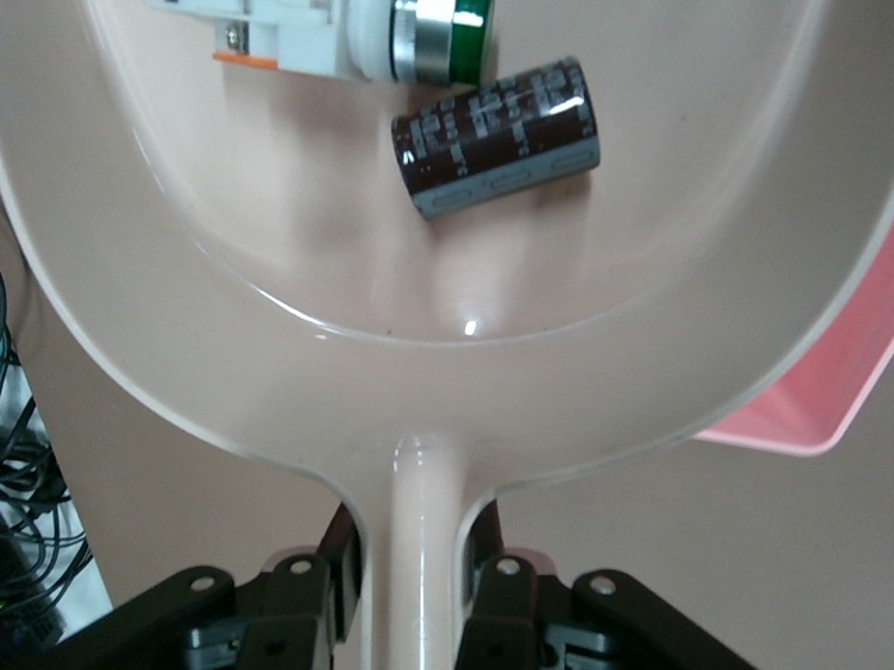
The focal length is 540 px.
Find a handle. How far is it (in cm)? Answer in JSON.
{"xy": [419, 545], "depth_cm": 13.0}
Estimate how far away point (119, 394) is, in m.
0.440
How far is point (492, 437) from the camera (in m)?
0.158
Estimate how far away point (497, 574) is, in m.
0.115
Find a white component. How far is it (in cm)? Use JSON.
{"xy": [313, 35], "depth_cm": 14.7}
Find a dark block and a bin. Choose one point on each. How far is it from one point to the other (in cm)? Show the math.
Dark block: at (496, 136), depth ≈ 16.0 cm
Bin: at (824, 399), depth ≈ 28.2 cm
Gap across the image ≈ 20.4 cm
Depth gap = 28.2 - 16.0 = 12.2 cm
Total distance = √(gap across the image² + depth gap²) = √(20.4² + 12.2²) = 23.8 cm
